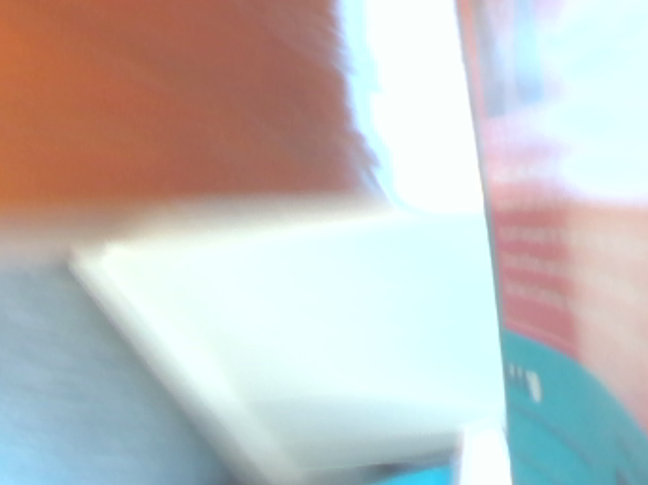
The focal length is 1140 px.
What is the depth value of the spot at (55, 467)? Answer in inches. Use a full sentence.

In this image, the depth of the spot at (55, 467) is roughly 67.0 inches.

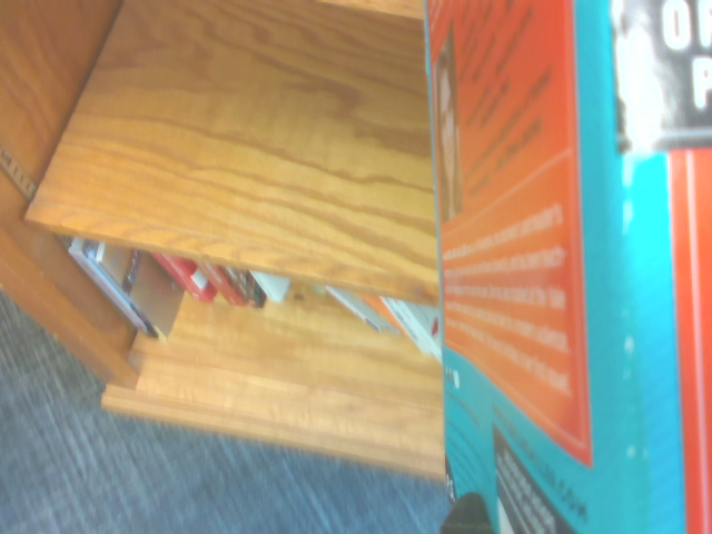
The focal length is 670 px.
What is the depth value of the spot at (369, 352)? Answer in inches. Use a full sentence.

In this image, the depth of the spot at (369, 352) is roughly 37.7 inches.

